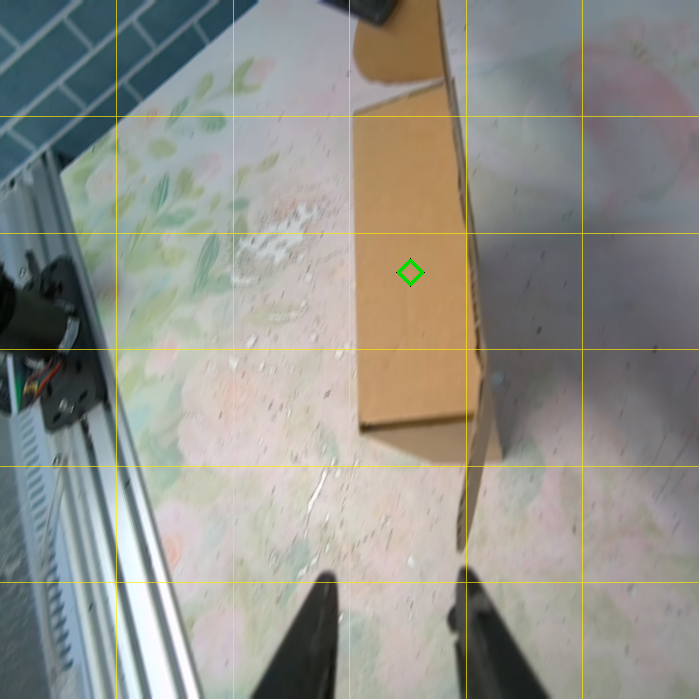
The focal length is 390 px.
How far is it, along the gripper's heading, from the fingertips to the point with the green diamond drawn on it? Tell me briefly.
95mm forward.
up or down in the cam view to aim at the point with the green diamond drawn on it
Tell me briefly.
Up, in its own frame.
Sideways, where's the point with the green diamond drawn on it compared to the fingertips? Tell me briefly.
9mm to the right.
